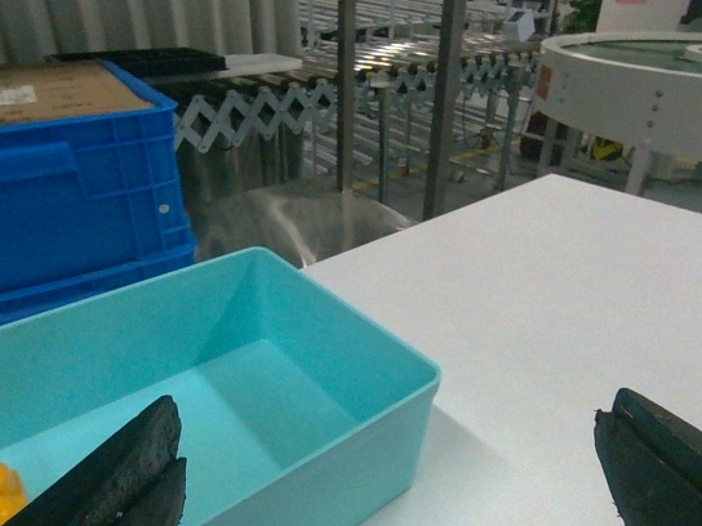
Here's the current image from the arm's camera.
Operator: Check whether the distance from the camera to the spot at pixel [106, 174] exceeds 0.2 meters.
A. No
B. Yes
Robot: B
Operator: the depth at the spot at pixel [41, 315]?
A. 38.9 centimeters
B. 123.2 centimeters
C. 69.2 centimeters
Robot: A
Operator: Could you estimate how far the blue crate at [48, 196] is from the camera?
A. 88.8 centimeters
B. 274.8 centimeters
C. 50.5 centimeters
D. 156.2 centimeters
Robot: C
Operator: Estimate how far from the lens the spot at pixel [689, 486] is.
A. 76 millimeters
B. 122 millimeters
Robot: A
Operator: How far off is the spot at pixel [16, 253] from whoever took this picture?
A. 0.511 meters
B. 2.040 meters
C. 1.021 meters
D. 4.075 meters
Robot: A
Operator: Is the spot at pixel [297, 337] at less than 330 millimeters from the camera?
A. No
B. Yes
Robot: A
